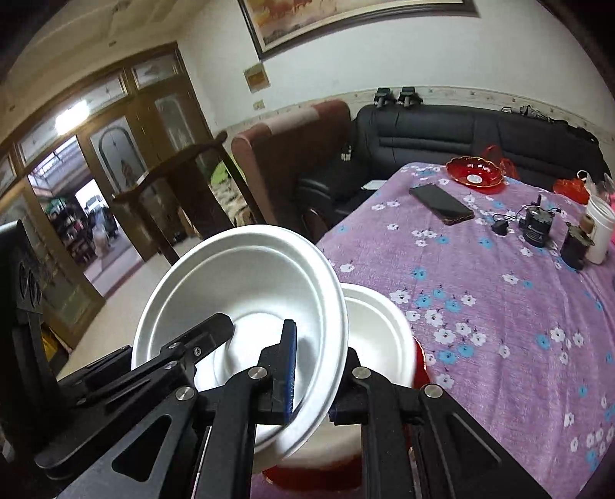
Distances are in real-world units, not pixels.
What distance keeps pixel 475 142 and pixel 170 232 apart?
3.156m

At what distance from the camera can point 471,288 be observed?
0.266m

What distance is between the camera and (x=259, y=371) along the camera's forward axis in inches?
3.07

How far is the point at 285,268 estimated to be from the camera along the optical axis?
126mm

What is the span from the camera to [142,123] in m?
1.936

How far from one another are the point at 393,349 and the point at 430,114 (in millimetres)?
1498

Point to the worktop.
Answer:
[499, 307]

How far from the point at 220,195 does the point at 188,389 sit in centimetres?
223.0

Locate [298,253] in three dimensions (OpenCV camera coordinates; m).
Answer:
(-0.003, -0.006, 0.111)

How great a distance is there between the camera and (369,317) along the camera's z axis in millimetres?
173

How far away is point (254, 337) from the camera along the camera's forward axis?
0.143m

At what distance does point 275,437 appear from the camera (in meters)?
0.065

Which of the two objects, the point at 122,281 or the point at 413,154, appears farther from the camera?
the point at 122,281

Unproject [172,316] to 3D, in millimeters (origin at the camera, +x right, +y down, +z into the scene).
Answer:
(-87, 34, 138)

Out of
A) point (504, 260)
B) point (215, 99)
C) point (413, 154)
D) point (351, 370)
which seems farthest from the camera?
point (215, 99)

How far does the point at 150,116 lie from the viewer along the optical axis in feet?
6.506

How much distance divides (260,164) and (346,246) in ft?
3.194

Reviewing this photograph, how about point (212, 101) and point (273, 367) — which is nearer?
point (273, 367)

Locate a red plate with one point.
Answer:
(421, 368)
